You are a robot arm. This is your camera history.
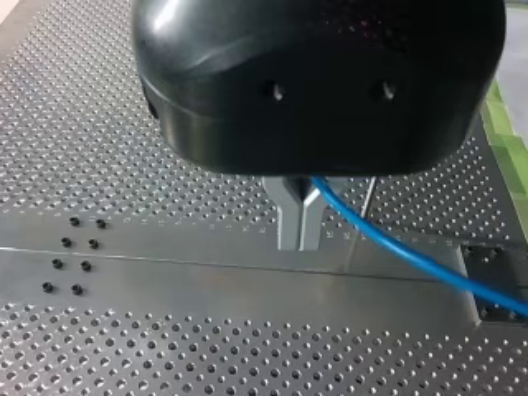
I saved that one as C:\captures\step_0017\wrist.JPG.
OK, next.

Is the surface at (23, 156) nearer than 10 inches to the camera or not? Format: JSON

{"answer": false}

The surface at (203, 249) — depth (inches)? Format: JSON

{"answer_in": 22}

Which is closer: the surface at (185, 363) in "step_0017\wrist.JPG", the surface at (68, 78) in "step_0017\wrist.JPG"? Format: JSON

{"answer": "surface at (185, 363) in \"step_0017\\wrist.JPG\""}

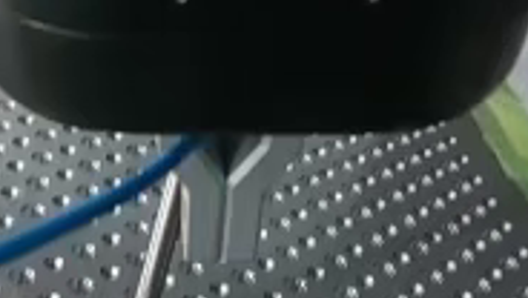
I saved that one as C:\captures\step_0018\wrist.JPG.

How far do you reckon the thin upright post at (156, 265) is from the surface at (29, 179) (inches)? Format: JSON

{"answer_in": 4}

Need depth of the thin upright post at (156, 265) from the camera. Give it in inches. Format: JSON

{"answer_in": 10}

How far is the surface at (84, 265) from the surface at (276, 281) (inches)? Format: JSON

{"answer_in": 3}

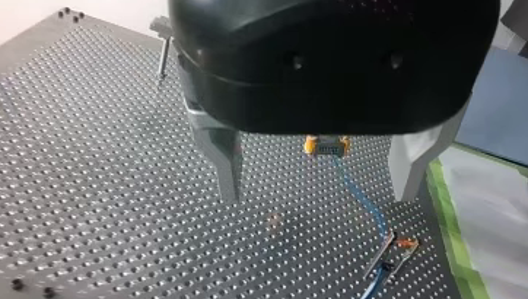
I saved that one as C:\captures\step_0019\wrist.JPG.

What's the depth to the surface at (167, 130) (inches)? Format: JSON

{"answer_in": 29}

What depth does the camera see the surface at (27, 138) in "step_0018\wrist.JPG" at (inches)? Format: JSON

{"answer_in": 14}

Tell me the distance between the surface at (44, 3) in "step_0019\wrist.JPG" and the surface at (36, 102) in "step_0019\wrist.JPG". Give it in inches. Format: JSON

{"answer_in": 27}

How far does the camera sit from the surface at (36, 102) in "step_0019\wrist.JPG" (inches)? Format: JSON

{"answer_in": 27}

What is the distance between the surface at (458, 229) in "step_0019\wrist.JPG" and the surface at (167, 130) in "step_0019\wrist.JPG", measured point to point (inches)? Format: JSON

{"answer_in": 20}

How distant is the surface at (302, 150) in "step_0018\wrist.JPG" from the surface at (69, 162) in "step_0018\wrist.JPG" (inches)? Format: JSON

{"answer_in": 5}

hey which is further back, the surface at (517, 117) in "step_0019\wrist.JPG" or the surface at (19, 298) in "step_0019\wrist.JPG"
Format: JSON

{"answer": "surface at (517, 117) in \"step_0019\\wrist.JPG\""}

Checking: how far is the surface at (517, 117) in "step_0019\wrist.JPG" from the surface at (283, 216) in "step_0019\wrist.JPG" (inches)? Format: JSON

{"answer_in": 35}

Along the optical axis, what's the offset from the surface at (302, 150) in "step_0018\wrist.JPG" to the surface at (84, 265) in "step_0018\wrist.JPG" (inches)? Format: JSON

{"answer_in": -5}

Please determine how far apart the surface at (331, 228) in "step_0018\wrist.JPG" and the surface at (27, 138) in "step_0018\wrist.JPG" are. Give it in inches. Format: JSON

{"answer_in": 5}

